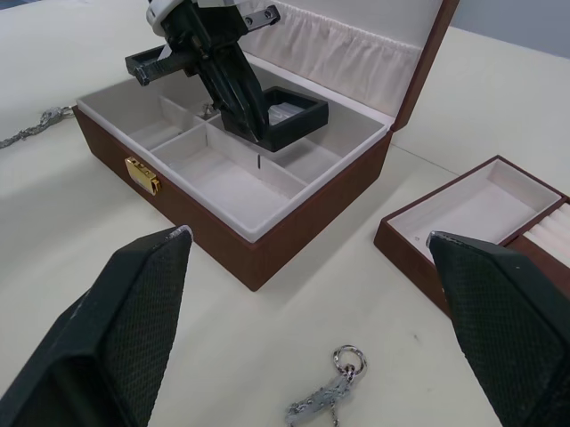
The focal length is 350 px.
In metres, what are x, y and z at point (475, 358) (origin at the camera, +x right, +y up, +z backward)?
(0.046, -0.035, -0.081)

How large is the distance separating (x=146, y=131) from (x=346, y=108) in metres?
0.202

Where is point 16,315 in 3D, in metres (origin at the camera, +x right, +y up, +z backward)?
(-0.176, -0.069, -0.228)

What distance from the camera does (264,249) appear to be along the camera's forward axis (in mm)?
221

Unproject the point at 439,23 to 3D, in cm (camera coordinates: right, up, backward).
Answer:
(11.3, 13.5, -24.8)

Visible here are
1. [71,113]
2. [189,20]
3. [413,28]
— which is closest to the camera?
[189,20]

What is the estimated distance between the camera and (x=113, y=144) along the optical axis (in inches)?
11.19

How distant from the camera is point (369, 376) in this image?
210 millimetres

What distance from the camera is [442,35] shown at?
258 mm

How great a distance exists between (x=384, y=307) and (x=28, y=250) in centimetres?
26.7

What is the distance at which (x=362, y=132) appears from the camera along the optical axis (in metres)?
0.315

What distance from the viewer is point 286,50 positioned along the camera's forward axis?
0.357 metres

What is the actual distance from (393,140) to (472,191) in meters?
0.100

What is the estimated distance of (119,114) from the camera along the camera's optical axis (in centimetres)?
33.3

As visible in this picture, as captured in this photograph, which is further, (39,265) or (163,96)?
(163,96)

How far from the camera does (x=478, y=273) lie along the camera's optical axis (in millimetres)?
80

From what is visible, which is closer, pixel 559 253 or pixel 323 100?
pixel 559 253

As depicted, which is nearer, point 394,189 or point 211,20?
point 211,20

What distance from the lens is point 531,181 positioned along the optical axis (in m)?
0.295

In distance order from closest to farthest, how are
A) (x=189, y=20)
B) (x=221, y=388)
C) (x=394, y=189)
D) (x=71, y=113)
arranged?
(x=221, y=388)
(x=189, y=20)
(x=394, y=189)
(x=71, y=113)

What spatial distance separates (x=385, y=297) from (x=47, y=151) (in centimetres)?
34.1

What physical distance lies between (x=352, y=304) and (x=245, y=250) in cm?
8.7

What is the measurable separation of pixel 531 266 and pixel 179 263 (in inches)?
3.26
